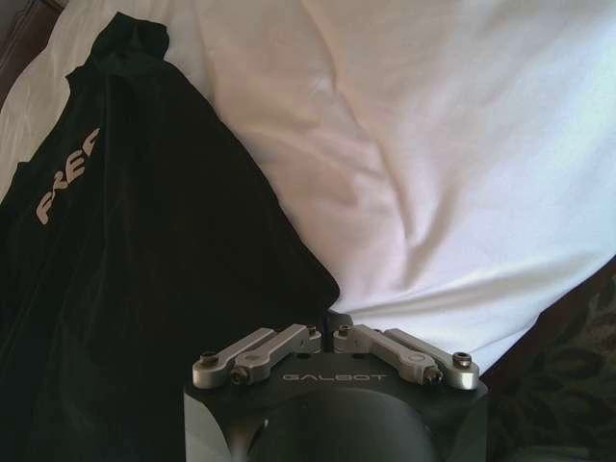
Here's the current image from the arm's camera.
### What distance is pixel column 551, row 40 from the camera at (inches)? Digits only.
7.0

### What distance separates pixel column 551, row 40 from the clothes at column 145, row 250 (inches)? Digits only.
11.6

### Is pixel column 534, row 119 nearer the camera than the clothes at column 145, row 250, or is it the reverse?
pixel column 534, row 119

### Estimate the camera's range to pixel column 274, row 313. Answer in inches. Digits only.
9.3

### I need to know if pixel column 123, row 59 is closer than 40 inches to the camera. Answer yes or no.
yes

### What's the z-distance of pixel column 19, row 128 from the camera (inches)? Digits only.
34.6

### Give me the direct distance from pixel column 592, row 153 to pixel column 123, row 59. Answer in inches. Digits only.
19.2

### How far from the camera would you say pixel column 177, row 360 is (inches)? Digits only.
10.1

